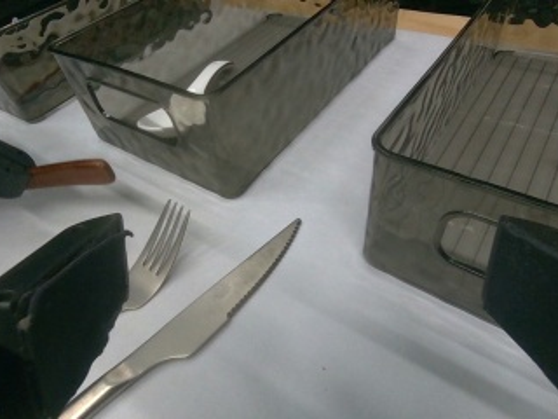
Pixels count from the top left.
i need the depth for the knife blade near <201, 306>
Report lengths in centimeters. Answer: I'd say 19.2 cm.
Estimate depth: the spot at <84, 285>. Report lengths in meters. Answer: 0.069 m from the camera.
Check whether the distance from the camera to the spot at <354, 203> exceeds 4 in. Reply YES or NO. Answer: YES
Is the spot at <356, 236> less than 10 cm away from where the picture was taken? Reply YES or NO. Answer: NO
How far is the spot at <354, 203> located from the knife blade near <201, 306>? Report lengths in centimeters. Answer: Around 10.8 cm, point to point.
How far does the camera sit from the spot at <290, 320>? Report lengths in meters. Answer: I'd say 0.185 m.
